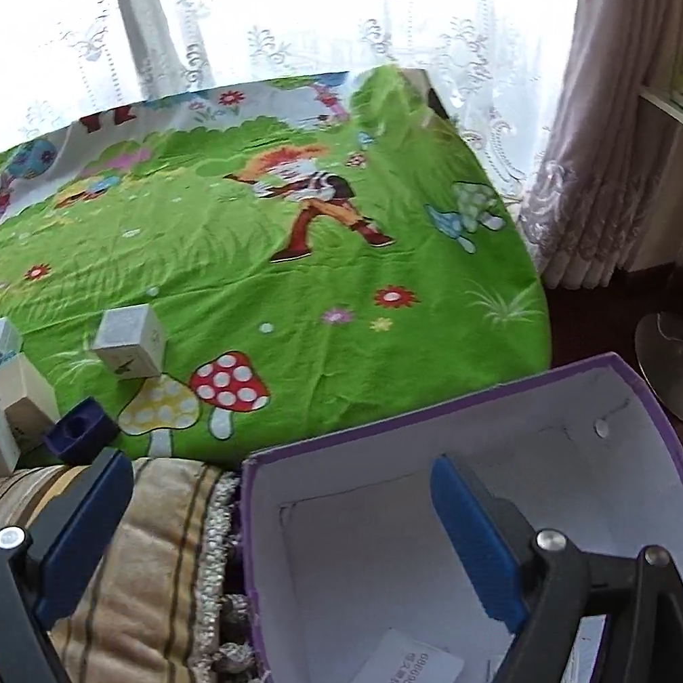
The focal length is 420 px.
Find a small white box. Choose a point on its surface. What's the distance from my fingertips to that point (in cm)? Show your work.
Where the fingertips would meet: at (286, 451), depth ≈ 12.9 cm
Small white box: at (131, 341), depth ≈ 28.3 cm
Forward = object depth − fingertip depth = 28.3 − 12.9 = 15.4 cm
Right of the fingertips ≈ -10.8 cm
Down from the fingertips ≈ -3.3 cm
Distance = √(forward² + right² + down²) = √(15.4² + (-10.8)² + (-3.3)²) = 19.1 cm
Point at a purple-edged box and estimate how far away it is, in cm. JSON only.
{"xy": [86, 430], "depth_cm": 26.3}
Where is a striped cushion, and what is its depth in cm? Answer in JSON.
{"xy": [139, 638], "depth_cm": 13.3}
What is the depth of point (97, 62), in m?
0.63
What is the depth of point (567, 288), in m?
0.97
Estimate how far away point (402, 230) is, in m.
0.39
